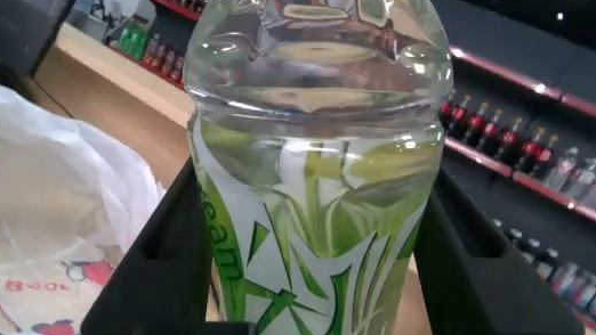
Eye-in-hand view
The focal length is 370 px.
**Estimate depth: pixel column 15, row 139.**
35 cm

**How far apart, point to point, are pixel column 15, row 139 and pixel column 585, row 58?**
232 cm

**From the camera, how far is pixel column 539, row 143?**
172 cm

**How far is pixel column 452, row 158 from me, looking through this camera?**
190 cm

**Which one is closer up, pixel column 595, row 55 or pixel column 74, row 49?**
Pixel column 74, row 49

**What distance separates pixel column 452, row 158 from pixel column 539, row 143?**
37 cm

